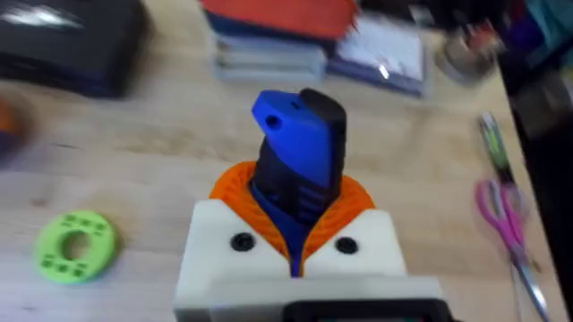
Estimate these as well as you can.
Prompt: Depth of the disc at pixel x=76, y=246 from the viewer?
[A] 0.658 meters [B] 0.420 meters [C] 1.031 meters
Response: B

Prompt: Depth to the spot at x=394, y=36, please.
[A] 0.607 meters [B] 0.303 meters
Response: A

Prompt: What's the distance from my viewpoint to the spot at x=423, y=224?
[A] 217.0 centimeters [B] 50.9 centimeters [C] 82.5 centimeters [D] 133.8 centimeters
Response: B

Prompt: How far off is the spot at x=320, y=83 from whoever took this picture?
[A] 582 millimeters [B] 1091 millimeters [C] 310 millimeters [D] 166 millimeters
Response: A

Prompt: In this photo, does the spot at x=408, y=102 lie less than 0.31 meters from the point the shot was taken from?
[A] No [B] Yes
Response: A

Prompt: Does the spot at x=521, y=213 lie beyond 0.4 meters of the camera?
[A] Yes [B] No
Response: A

